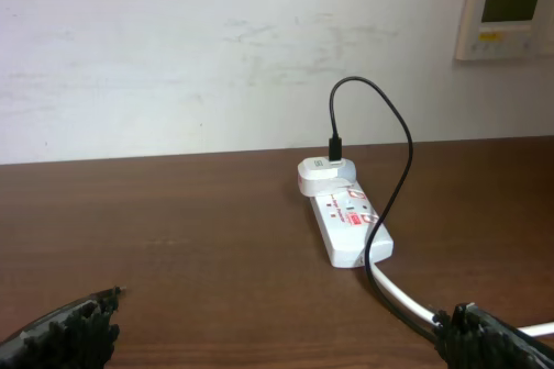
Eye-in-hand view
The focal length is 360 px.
**Question:** how much to nudge the hand left or right for the socket at (x=345, y=220)
Use a full sentence.
**Answer:** The left/right gap between the gripper fingers and the socket at (x=345, y=220) measures 6.7 cm to the right.

**Question:** Tell me how much farther the gripper must advance to line up with the socket at (x=345, y=220). Use a full sentence.
**Answer:** Counting only the direction the gripper points, the socket at (x=345, y=220) is ahead of the jaw tips by 26.5 cm.

